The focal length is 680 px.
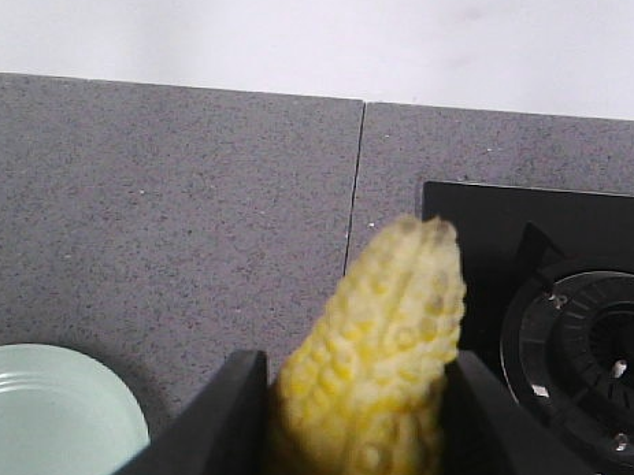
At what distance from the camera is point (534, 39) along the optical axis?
0.59 metres

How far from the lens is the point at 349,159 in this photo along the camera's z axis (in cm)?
61.8

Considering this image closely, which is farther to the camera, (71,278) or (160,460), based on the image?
(71,278)

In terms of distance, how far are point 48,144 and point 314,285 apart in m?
0.29

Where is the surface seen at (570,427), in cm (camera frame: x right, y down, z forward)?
(16.5, 12.4, 43.6)

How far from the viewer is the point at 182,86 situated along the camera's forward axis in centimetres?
68.3

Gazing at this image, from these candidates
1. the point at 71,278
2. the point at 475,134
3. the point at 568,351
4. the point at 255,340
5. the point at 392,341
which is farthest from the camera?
the point at 475,134

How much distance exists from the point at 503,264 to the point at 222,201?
0.24 metres

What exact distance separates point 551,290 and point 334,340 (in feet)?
1.40

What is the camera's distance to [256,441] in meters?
0.11

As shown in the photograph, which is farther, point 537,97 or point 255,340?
point 537,97

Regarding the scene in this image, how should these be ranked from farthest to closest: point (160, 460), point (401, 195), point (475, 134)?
point (475, 134) > point (401, 195) > point (160, 460)

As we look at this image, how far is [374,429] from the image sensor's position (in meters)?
0.10

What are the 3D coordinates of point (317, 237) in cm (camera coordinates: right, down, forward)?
(0.0, 0.0, 56.2)

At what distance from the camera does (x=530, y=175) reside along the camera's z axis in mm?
601

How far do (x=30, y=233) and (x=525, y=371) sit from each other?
0.40m

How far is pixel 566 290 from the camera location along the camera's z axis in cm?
50.1

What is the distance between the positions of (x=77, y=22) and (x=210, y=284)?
291 millimetres

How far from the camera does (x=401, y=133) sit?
0.64 m

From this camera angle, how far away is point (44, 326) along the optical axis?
514 millimetres

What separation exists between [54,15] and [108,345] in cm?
32.3

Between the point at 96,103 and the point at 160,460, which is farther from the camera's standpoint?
the point at 96,103

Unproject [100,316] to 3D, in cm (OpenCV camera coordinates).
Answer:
(-16.1, 5.9, 51.8)
